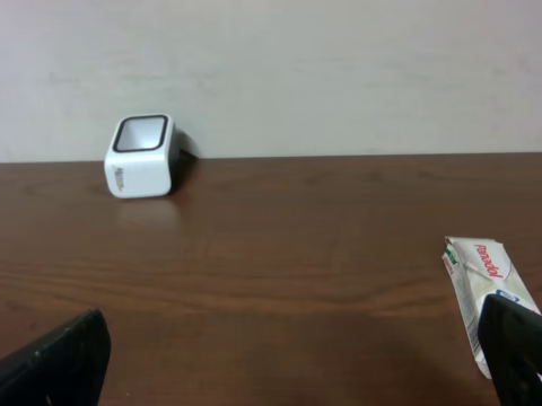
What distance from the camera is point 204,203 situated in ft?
1.66

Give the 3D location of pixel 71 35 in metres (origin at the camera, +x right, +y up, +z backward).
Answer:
(-0.299, 0.252, -0.557)

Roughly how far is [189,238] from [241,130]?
9.46 inches

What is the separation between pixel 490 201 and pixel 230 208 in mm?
338

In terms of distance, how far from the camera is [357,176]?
21.50 inches

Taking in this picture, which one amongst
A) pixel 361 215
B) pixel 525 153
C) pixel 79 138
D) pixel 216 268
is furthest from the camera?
pixel 79 138

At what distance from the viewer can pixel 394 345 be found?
0.29m

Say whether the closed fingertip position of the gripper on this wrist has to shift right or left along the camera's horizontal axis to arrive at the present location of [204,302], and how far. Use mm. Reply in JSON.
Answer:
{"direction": "left", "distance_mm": 65}

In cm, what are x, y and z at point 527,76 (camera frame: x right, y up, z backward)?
(37.6, 18.6, -51.6)

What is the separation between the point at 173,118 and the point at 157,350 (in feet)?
1.33

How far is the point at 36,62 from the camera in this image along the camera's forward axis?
0.58 metres

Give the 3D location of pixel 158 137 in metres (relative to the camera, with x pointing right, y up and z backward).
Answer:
(-0.158, 0.093, -0.522)

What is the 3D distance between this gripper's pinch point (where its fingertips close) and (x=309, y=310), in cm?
24.1

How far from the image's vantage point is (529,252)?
1.218ft

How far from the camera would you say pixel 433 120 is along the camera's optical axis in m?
0.56

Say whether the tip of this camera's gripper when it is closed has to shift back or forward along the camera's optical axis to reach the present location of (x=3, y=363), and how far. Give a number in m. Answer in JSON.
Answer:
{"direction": "back", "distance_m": 0.028}

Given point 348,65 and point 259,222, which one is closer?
point 259,222

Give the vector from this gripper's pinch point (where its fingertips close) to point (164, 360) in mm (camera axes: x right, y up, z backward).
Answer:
(-88, -91, -198)

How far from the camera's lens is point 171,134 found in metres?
0.54

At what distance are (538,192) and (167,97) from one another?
21.94 inches

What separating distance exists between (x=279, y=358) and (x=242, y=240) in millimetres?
164

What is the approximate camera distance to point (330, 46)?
525 millimetres

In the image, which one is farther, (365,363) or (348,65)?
(348,65)

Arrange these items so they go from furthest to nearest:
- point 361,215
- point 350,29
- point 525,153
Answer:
1. point 525,153
2. point 350,29
3. point 361,215

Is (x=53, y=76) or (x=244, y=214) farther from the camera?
(x=53, y=76)

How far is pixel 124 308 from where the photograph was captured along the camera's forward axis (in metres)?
0.34

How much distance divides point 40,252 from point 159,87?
0.977 ft
